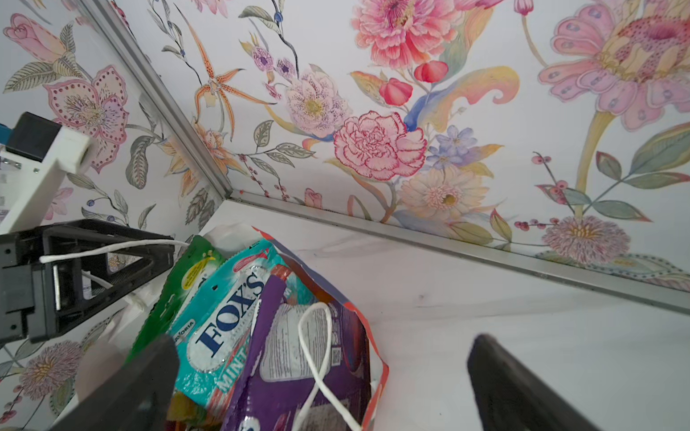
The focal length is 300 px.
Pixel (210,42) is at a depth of 44.0 cm.
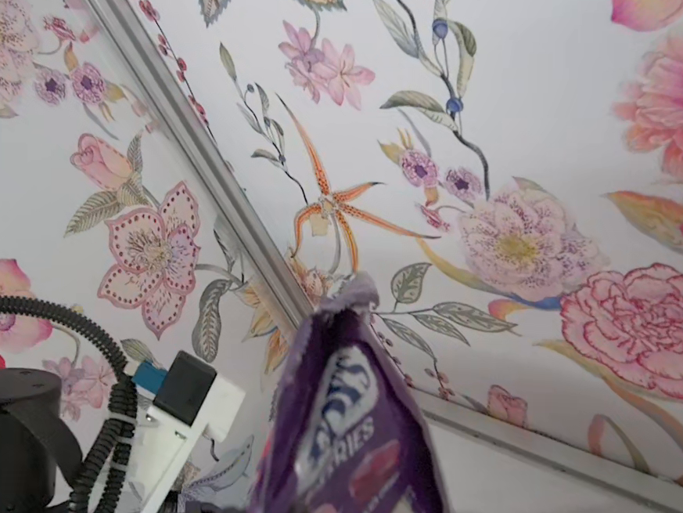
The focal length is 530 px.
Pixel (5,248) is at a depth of 50.3 cm.
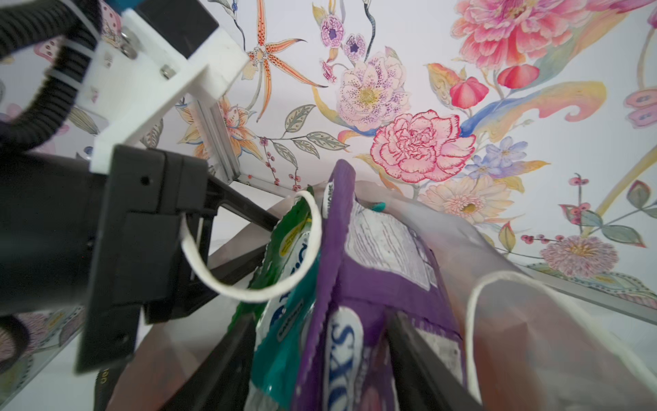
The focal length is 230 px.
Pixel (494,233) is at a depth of 42.0 cm.
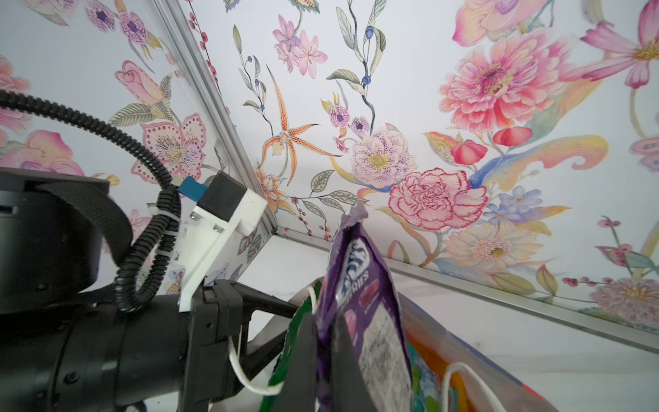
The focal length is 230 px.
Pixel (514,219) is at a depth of 36.5 cm.
